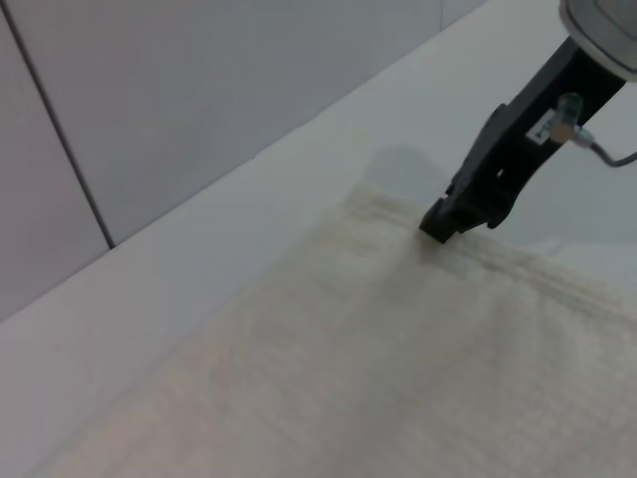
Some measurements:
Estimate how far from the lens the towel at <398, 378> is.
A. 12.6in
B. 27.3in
A. 12.6in
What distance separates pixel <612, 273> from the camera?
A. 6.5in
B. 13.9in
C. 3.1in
B. 13.9in
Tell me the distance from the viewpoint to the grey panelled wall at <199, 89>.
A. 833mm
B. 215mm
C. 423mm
C. 423mm
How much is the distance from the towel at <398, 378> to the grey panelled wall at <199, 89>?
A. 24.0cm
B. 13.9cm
A. 24.0cm
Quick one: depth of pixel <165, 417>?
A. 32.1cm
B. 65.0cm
A. 32.1cm
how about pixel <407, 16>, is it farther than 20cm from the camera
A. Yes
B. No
A. Yes
